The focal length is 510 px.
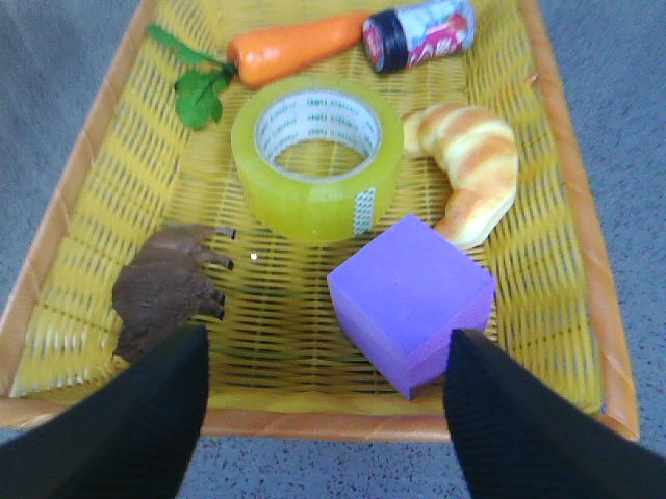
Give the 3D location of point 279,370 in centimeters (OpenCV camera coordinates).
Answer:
(-2.8, 7.4, 28.5)

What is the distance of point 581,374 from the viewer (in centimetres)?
23.7

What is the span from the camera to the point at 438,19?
38.9 cm

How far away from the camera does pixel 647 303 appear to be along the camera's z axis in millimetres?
321

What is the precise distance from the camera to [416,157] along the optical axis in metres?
0.364

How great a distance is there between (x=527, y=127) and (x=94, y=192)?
0.267 metres

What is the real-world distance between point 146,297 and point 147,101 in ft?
0.462

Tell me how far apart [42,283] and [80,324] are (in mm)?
29

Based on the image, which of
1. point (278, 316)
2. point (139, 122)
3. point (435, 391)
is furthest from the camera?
point (139, 122)

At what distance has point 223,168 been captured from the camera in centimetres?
36.5

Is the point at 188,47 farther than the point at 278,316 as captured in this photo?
Yes

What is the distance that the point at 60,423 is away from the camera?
0.239ft

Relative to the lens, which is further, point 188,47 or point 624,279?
point 188,47

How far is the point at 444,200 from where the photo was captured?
1.148 feet

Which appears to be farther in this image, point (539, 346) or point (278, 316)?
point (278, 316)

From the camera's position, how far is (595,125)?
39.6cm

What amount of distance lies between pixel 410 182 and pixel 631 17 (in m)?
0.289

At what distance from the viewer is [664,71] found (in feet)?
1.401

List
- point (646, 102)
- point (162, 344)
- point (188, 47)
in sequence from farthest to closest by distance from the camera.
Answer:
1. point (646, 102)
2. point (188, 47)
3. point (162, 344)

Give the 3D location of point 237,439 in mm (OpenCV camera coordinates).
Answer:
(-49, 107, 274)

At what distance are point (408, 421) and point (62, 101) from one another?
14.43 inches

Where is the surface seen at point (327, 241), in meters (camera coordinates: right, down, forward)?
(-0.002, 0.003, 0.331)

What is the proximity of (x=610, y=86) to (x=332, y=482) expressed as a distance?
0.368m
